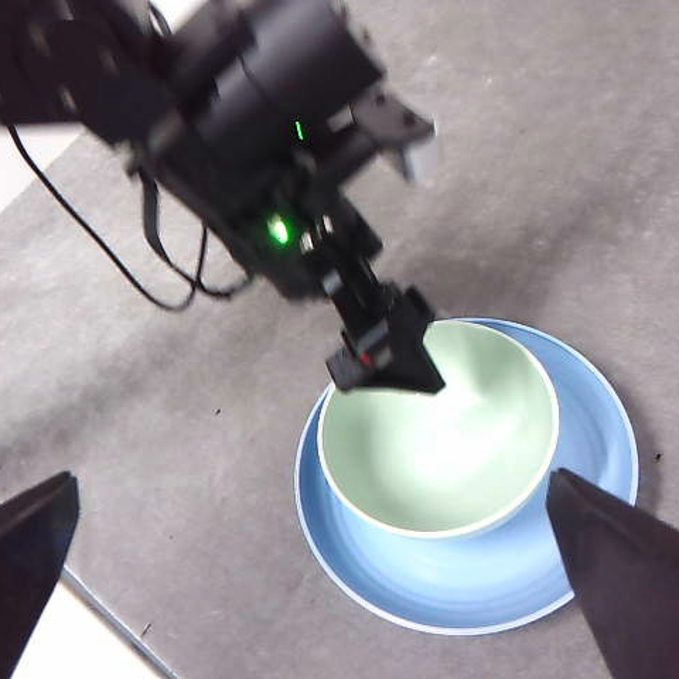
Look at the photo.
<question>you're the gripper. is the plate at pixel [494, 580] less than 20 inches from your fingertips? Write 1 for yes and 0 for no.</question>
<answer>1</answer>
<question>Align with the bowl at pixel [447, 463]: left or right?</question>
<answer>I'm going with right.</answer>
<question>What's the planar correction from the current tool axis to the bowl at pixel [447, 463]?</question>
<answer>Move 3.3 inches right and 5.7 inches down.</answer>
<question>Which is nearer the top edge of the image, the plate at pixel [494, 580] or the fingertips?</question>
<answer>The fingertips are nearer the top of the image than the plate at pixel [494, 580].</answer>
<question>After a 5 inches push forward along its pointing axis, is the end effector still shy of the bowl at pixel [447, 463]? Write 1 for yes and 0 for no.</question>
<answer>1</answer>
